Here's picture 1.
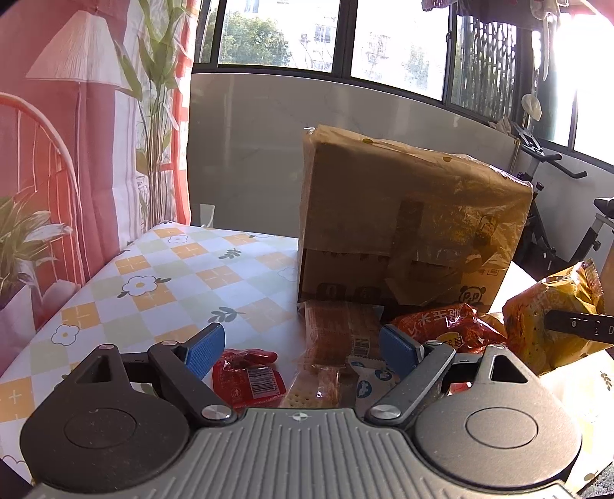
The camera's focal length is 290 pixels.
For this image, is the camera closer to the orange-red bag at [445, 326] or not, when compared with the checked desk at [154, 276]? Yes.
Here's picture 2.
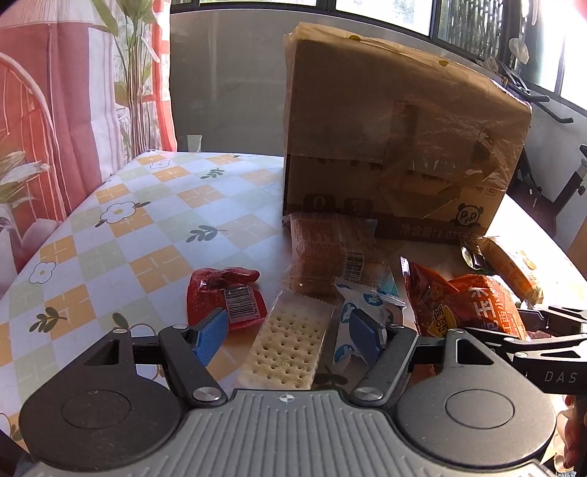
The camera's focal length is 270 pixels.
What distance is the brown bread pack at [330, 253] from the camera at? 0.229 metres.
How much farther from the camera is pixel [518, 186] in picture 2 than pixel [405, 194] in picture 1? 0.832 metres.
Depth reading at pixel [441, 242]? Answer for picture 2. 0.327 metres.
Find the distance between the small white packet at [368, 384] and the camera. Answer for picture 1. 0.230 metres.
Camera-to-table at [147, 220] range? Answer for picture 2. 0.320 metres.
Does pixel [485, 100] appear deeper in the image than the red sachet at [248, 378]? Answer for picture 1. Yes.
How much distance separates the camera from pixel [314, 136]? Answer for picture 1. 0.272 metres.
